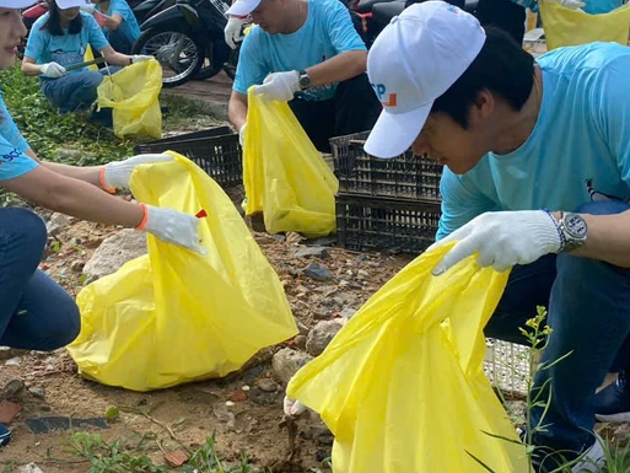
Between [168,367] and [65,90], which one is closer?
[168,367]

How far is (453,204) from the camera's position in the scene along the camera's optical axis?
2.13 metres

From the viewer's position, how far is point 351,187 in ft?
11.8

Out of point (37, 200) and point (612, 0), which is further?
point (612, 0)

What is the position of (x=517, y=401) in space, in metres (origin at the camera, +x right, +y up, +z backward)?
(0.54, -0.44, -2.38)

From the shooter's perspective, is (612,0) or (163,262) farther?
(612,0)

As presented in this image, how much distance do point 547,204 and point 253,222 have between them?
223 centimetres

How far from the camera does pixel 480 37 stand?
1.72m

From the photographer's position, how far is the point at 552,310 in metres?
1.88

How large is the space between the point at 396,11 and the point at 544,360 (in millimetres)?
4491

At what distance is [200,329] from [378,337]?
938 mm

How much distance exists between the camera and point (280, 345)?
283cm

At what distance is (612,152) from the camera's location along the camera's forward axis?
5.91ft

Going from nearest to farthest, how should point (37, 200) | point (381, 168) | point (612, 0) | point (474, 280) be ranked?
point (474, 280), point (37, 200), point (381, 168), point (612, 0)

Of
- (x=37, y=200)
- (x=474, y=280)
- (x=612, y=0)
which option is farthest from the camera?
(x=612, y=0)

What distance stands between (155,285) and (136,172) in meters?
0.34

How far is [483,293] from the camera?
1674mm

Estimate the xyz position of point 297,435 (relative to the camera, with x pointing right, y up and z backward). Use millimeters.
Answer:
(-42, -492, -2243)

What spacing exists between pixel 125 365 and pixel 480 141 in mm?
1244

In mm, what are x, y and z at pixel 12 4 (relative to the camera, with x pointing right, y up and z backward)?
(-737, 568, -2212)

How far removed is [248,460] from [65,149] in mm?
3455

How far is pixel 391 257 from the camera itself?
3593 millimetres

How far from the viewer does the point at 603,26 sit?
545 centimetres
